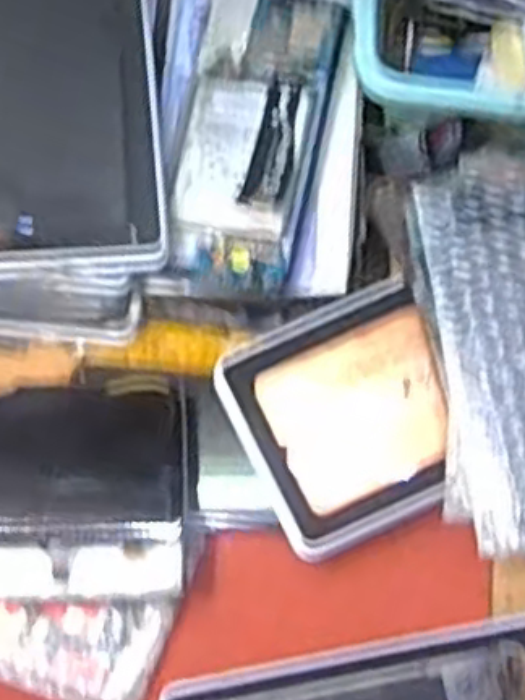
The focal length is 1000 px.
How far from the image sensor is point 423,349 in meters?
0.473

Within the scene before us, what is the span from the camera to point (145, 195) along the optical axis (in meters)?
0.482

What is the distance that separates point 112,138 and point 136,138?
1.2 centimetres

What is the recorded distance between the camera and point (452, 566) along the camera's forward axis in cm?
46.6

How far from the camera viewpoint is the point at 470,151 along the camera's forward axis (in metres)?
0.496

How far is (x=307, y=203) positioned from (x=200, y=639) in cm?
21.2

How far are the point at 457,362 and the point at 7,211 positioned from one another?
219 mm

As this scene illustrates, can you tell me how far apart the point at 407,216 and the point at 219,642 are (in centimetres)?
21.8

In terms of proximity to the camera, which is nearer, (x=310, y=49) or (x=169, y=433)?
(x=169, y=433)

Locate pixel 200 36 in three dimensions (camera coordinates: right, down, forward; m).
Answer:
(-0.031, -0.156, 0.530)

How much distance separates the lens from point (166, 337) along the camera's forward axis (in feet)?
1.715

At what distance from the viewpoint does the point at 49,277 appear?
0.475 meters

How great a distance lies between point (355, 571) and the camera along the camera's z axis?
467mm

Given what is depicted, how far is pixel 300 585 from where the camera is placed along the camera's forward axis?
1.524 feet

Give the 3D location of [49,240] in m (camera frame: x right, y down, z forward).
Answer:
(-0.099, -0.050, 0.478)

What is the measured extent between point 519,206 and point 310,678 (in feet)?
0.773

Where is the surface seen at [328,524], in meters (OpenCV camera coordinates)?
(0.030, 0.079, 0.447)

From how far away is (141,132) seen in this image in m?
0.492

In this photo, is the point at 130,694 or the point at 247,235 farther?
the point at 247,235

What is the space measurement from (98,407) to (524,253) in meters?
0.208
